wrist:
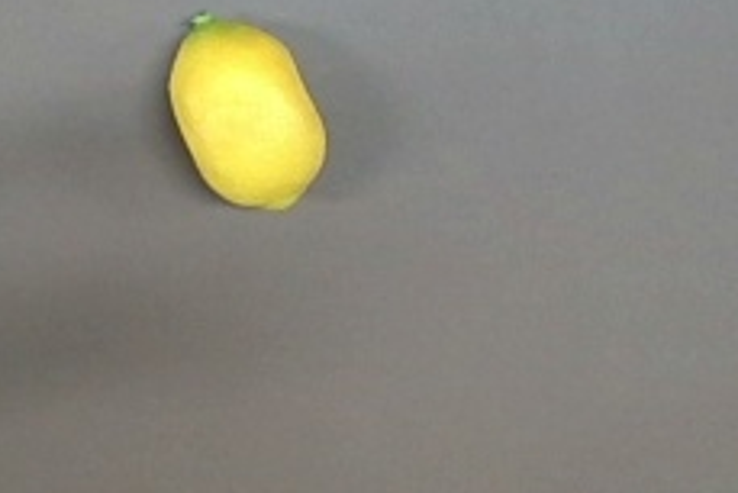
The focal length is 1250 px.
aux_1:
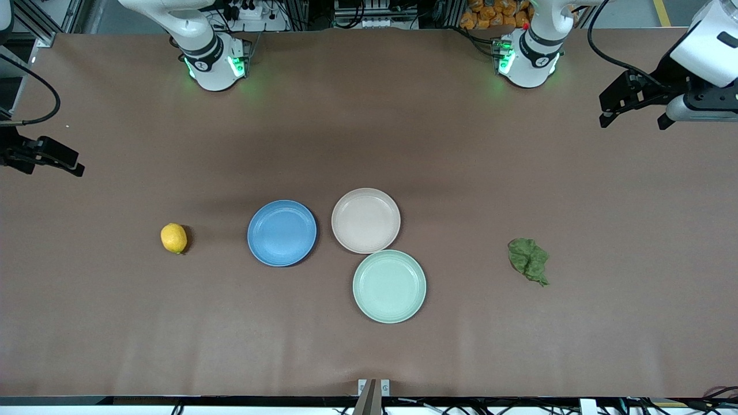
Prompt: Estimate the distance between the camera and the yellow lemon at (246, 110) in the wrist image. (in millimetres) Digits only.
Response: 529

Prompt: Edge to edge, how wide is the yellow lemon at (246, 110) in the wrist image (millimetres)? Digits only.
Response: 61

